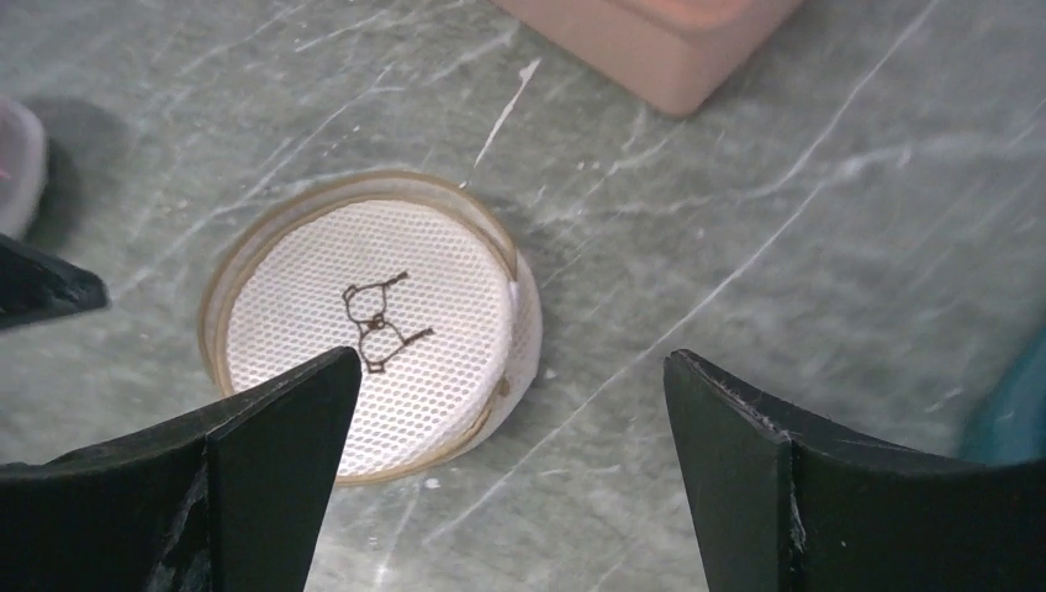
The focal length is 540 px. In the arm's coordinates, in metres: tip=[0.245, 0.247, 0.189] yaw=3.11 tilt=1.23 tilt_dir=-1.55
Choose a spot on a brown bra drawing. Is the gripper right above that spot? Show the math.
Brown bra drawing: at (382, 342)
Going straight down, the gripper lands at: (569, 429)
Error right in the picture ≈ -0.090 m
Error up in the picture ≈ 0.039 m
Picture right, in the arm's axes = (cos(yaw), sin(yaw)) = (cos(3.11), sin(3.11)) = (-1.000, 0.032)
Picture up, in the arm's axes = (-sin(yaw), cos(yaw)) = (-0.032, -1.000)
Move = error right × picture right + error up × picture up = -0.090 × (-1.000, 0.032) + 0.039 × (-0.032, -1.000) = (0.089, -0.042) m
New position = tip + move = (0.245, 0.247) + (0.089, -0.042) = (0.334, 0.205) m
Length of the move = √(0.089² + (-0.042)²) = 0.098 m
Lined up (within 0.02 m)? 0.098 ≥ 0.02, so no
